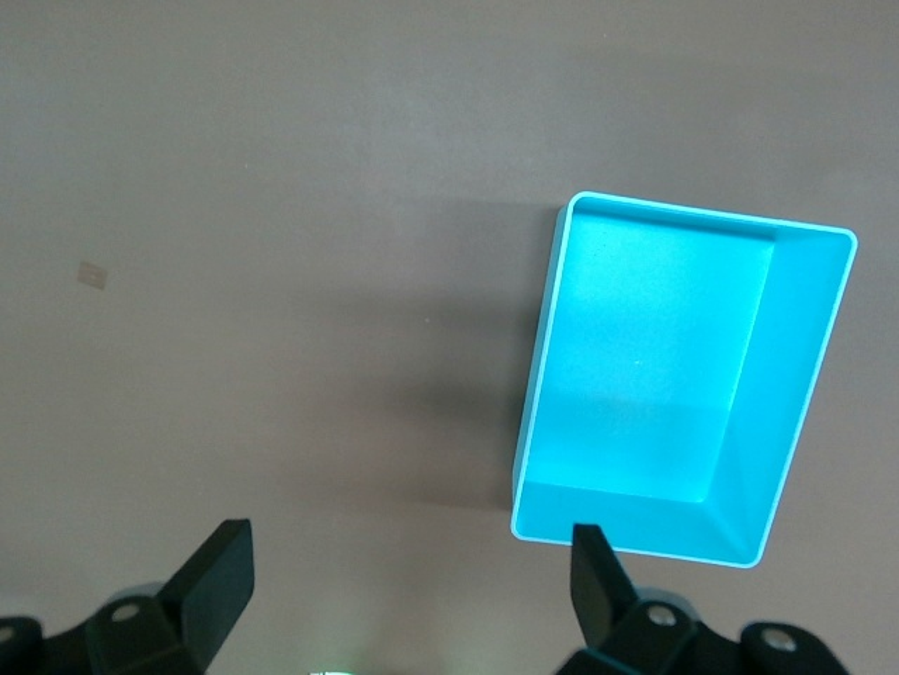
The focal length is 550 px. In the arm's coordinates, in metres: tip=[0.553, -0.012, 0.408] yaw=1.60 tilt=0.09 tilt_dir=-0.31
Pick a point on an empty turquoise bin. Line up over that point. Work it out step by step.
Empty turquoise bin: pixel (799, 409)
Going straight down, the gripper lands at: (450, 318)
Offset right in the image ≈ 0.310 m
Offset up in the image ≈ -0.069 m
Image right, in the arm's axes = (cos(yaw), sin(yaw)) = (cos(1.60), sin(1.60)) = (-0.029, 1.000)
Image up, in the arm's axes = (-sin(yaw), cos(yaw)) = (-1.000, -0.029)
Move = offset right × image right + offset up × image up = 0.310 × (-0.029, 1.000) + (-0.069) × (-1.000, -0.029) = (0.060, 0.312) m
New position = tip + move = (0.553, -0.012) + (0.060, 0.312) = (0.613, 0.300) m
Distance to move = √(0.060² + 0.312²) = 0.318 m
Lined up to begin with (within 0.02 m)? 0.318 ≥ 0.02, so no
